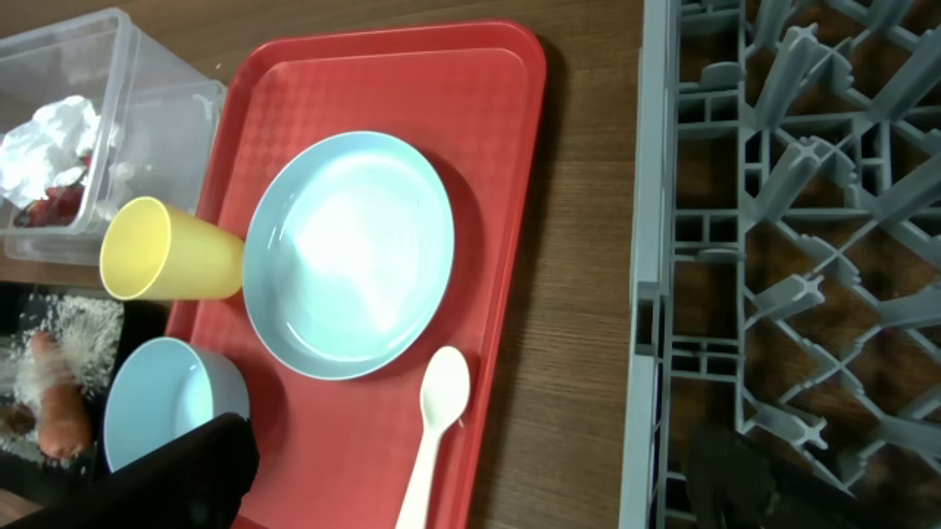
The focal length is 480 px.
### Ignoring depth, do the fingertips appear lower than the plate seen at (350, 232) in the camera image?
Yes.

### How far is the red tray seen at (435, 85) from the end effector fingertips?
Roughly 32.3 centimeters.

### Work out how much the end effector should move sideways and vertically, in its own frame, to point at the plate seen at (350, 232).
Left by 9.1 centimeters, down by 6.1 centimeters.

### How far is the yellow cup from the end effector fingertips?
Roughly 31.5 centimeters.

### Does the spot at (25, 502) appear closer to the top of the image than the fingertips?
No.

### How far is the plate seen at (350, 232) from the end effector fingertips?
Roughly 29.5 centimeters.

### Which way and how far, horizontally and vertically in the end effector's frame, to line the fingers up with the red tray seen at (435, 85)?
Left by 2.5 centimeters, up by 4.3 centimeters.

